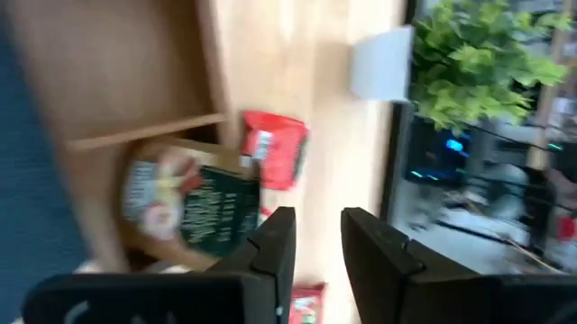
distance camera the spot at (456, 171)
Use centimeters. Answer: Roughly 217.1 cm.
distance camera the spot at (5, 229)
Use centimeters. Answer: Roughly 14.3 cm.
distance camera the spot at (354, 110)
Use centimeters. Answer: Roughly 33.8 cm.
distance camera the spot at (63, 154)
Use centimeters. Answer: Roughly 15.2 cm.
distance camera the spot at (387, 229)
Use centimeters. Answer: Roughly 8.2 cm.
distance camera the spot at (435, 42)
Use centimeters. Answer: Roughly 23.6 cm.
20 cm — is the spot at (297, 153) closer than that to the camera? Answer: no
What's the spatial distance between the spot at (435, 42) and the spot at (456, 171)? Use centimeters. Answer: Roughly 224.1 cm.
